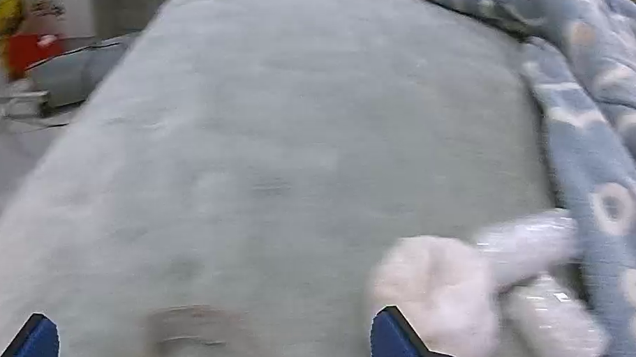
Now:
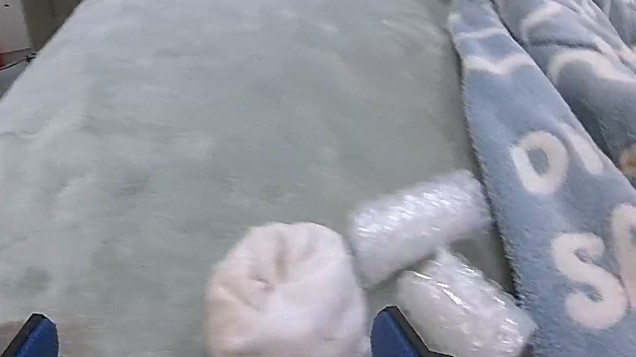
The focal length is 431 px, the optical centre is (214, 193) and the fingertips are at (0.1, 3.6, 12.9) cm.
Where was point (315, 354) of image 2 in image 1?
[466, 345]
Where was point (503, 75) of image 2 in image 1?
[582, 129]
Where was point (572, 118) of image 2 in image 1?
out of view
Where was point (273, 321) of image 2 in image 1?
[438, 316]
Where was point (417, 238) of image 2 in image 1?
[528, 260]
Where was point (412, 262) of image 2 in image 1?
[522, 279]
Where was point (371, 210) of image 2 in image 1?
[491, 233]
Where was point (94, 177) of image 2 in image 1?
[227, 174]
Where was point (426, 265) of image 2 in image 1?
[532, 283]
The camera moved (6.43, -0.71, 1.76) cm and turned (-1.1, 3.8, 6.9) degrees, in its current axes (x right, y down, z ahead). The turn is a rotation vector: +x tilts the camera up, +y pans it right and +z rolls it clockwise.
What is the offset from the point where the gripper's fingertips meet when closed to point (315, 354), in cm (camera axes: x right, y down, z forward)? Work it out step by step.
In image 1: (466, 345)
Lens distortion: too large to triangulate
Depth ≈ 13.5 cm
Right of the camera ≈ 3.4 cm
Down from the camera ≈ 5.4 cm
From the fingertips = (right, down, depth) - fingertips = (3.4, 5.4, 13.5) - (0.1, 3.6, 12.9) = (3.3, 1.8, 0.6) cm
Between the fingers? no
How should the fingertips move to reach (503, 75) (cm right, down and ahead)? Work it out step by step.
In image 1: (582, 129)
Lens distortion: too large to triangulate
Depth ≈ 25.0 cm
Right of the camera ≈ 20.9 cm
Down from the camera ≈ -8.5 cm
From the fingertips = (right, down, depth) - fingertips = (20.9, -8.5, 25.0) - (0.1, 3.6, 12.9) = (20.8, -12.1, 12.1) cm
Between the fingers? no
